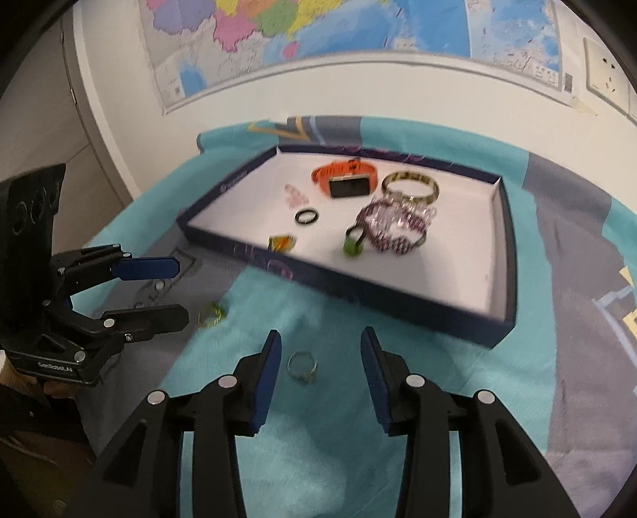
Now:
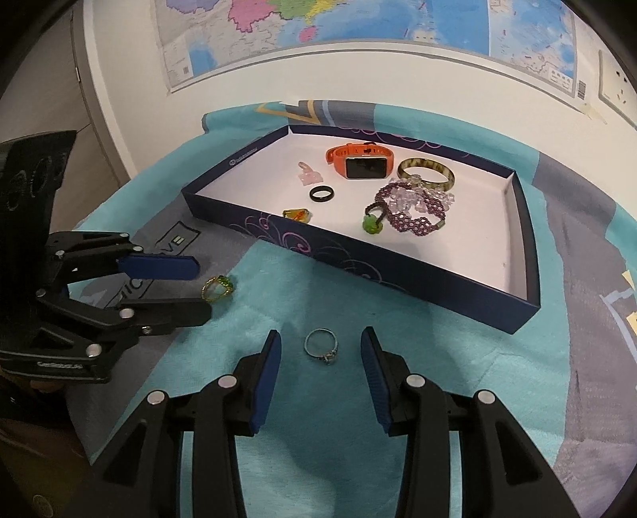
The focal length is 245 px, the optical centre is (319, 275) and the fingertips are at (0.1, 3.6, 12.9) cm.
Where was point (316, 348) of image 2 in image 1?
[297, 369]
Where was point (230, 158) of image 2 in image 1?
[221, 183]
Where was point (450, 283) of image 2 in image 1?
[426, 304]
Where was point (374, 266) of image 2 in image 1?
[353, 291]
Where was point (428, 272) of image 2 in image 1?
[404, 296]
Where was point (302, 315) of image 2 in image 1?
[288, 337]
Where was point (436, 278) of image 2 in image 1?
[412, 301]
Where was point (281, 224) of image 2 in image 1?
[265, 254]
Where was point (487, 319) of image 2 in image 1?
[466, 335]
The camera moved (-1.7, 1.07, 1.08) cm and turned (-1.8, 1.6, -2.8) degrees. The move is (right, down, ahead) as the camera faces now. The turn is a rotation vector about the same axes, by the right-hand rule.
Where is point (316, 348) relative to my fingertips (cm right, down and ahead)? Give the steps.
In image 1: (297, 369)
Lens distortion: small
With the camera's turn undone = (297, 369) rotated by (1.8, -1.6, 2.8) degrees = (286, 359)
Shift in x = 286 - 316 = -30 px
Pixels from centre = 286 - 319 = -33 px
Depth = (focal length * move right - pixels from centre * move ahead) / shift = (245 * (-1.7) - (-33) * 1.08) / (-30) = (-416.5 - (-35.64)) / (-30) = -380.86 / (-30) = 12.7 cm
Right of the camera = (x - centre x) * depth / focal length = (316 - 319) * 12.7 / 245 = -0.2 cm
Down from the camera = (y - centre y) * depth / focal length = (348 - 275) * 12.7 / 245 = 3.8 cm
From the fingertips = (right, down, depth) - fingertips = (-0.2, 3.8, 12.7) - (0.1, 3.6, 12.9) = (-0.3, 0.2, -0.2) cm
Is that point where the fingertips would close? yes
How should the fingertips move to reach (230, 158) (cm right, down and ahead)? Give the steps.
In image 1: (221, 183)
Lens distortion: too large to triangulate
Estimated depth: about 24.0 cm
Right of the camera: about -10.1 cm
Down from the camera: about -13.3 cm
From the fingertips = (right, down, depth) - fingertips = (-10.1, -13.3, 24.0) - (0.1, 3.6, 12.9) = (-10.2, -16.9, 11.1) cm
Is that point where the fingertips would close? no
